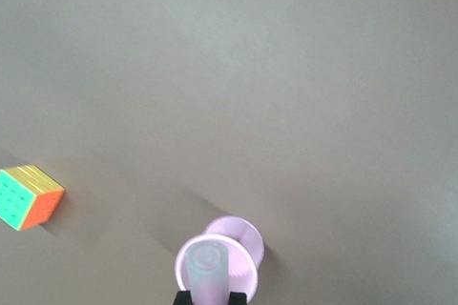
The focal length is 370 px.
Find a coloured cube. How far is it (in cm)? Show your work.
Position in the image: (24, 195)
Opposite edges: (4, 219), (41, 171)
Apparent size = √((41 - 4)² + (219 - 171)²) = 61 px
Actual size ≈ 8.0 cm
Distance from the camera = focal length · actual size / apparent size = 370 · 8.0 / 61 = 48.5 cm
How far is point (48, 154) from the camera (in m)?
0.521
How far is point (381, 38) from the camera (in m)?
0.414
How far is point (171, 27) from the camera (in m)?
0.458
